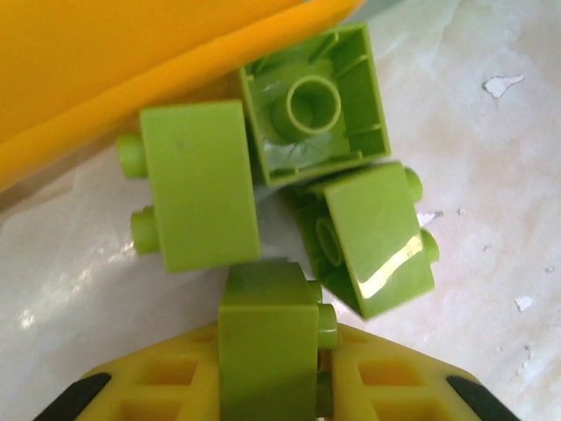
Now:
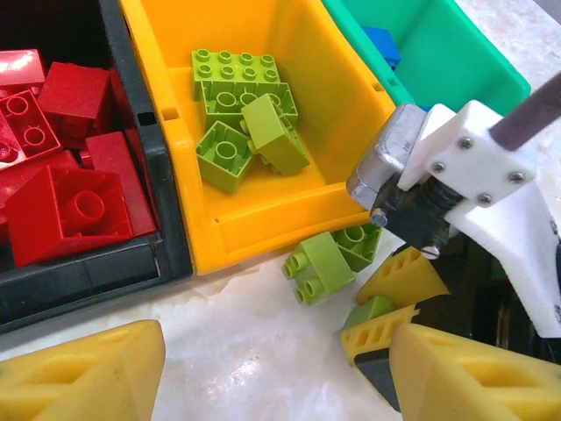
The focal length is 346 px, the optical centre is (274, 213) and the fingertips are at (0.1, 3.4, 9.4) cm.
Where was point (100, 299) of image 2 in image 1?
out of view
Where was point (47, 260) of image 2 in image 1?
out of view
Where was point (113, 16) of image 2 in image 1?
out of view
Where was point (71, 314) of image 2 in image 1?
out of view
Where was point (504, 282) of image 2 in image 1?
out of view
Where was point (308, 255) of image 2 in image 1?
[146, 150]
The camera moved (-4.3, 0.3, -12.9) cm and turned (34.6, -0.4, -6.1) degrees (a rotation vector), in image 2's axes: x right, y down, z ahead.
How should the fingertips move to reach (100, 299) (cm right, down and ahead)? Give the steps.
In image 1: out of view, so can't triangulate
Estimated depth ≈ 15.0 cm
Right of the camera = (x − centre x) × depth / focal length = (100 − 274) × 15.0 / 346 = -7.5 cm
Down from the camera = (y − centre y) × depth / focal length = (299 − 213) × 15.0 / 346 = 3.7 cm
Offset = (right, down, depth) − fingertips = (-7.5, 3.7, 15.0) − (0.1, 3.4, 9.4) = (-7.6, 0.3, 5.6) cm
Between the fingers? no
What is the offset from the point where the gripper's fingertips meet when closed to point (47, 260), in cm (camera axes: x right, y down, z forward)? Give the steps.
In image 1: out of view, so can't triangulate
Estimated depth ≈ 14.1 cm
Right of the camera ≈ -9.4 cm
Down from the camera ≈ 1.9 cm
Offset = (right, down, depth) − fingertips = (-9.4, 1.9, 14.1) − (0.1, 3.4, 9.4) = (-9.5, -1.5, 4.7) cm
Between the fingers? no
